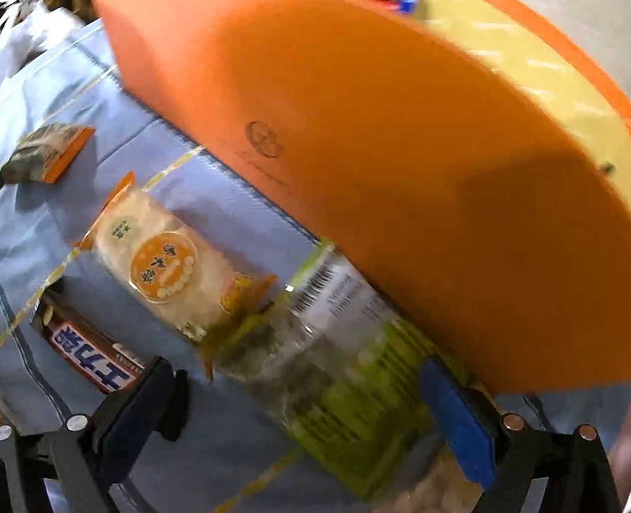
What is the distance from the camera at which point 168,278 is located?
11.9cm

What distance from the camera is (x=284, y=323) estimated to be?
12.2 cm

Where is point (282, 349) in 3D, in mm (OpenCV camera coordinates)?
(-13, 37, 119)

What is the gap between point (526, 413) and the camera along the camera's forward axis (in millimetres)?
124

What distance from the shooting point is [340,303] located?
126 millimetres

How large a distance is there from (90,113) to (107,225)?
119 mm

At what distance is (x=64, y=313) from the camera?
0.356 ft

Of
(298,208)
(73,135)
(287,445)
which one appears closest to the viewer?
(287,445)

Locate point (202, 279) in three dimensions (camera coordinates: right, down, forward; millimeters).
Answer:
(-47, 9, 122)

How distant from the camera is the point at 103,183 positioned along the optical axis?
5.62 inches

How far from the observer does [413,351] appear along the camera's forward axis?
124 mm

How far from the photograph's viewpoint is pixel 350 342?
0.12 metres

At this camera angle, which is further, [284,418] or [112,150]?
[112,150]

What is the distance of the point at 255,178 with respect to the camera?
13.9 cm

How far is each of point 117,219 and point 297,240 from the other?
0.09m

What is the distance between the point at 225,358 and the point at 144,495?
0.255 ft

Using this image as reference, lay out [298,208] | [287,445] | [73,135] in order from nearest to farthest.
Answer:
[287,445], [298,208], [73,135]

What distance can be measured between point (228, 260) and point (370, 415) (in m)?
0.09

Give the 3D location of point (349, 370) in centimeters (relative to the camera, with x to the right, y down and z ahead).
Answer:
(1.4, 4.6, 11.9)

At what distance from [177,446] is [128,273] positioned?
0.08m

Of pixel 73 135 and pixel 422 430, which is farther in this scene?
pixel 73 135

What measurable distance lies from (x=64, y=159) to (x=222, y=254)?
0.14m

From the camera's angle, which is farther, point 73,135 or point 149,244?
point 73,135
